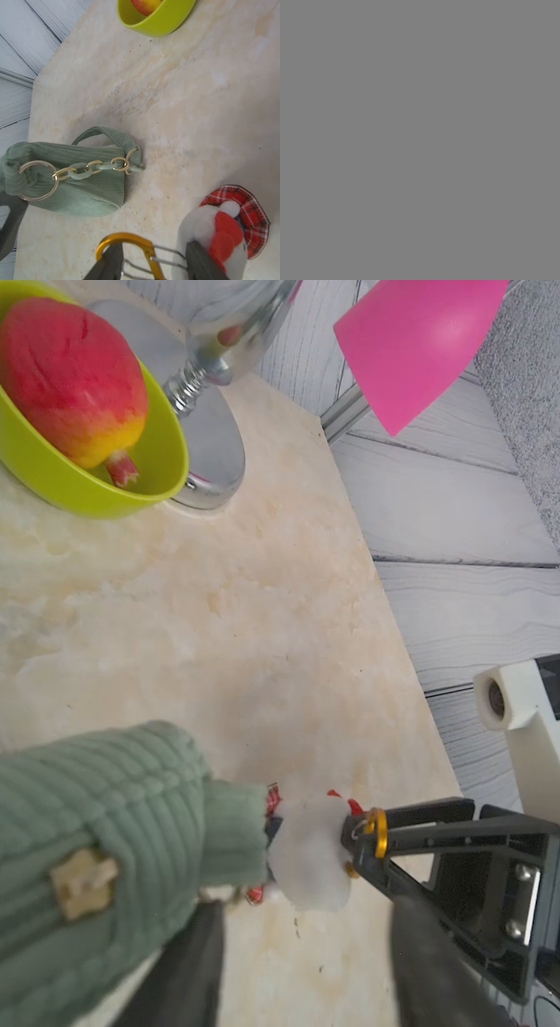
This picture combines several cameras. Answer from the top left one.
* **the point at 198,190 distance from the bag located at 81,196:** 12.6 cm.
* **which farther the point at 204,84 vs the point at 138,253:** The point at 138,253.
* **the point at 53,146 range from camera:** 18.1 cm.
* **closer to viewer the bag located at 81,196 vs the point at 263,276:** The point at 263,276.
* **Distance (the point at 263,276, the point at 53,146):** 21.1 cm.
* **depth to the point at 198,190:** 16.2 cm.
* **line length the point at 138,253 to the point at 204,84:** 20.2 cm.
